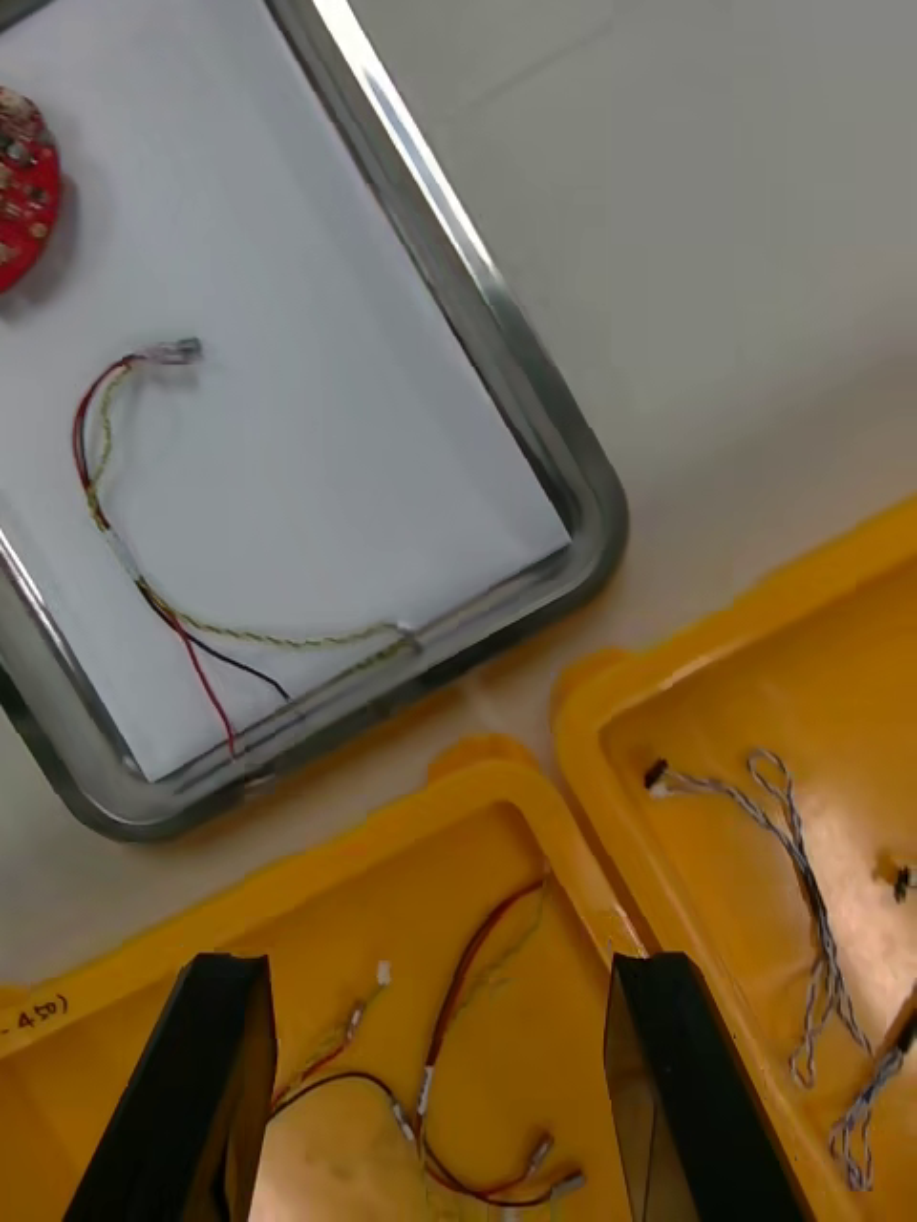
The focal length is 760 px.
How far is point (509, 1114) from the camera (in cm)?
33.8
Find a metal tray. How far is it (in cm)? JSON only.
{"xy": [39, 680], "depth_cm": 31.0}
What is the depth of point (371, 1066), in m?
0.338
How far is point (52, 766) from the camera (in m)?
0.303
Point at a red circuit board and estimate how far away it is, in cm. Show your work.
Location: (29, 167)
Opposite edges: (30, 102), (30, 268)
Apparent size = 268 - 102 = 166 px
Real size ~ 6.5 cm
Distance = focal length * real size / apparent size = 760 * 6.5 / 166 = 29.8 cm
